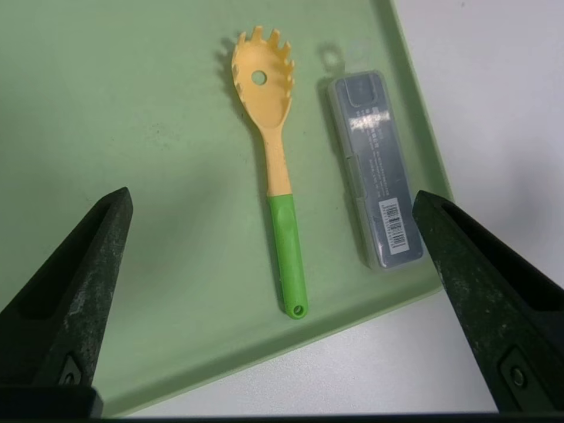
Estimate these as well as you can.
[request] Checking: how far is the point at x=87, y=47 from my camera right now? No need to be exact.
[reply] approximately 9 in
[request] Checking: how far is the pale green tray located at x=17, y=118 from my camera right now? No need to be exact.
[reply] approximately 8 in
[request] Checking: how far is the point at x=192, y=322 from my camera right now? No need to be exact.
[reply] approximately 9 in
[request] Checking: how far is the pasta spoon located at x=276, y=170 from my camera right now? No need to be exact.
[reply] approximately 9 in
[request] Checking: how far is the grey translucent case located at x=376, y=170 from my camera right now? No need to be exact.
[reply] approximately 10 in
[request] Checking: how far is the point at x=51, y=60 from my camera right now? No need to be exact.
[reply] approximately 8 in
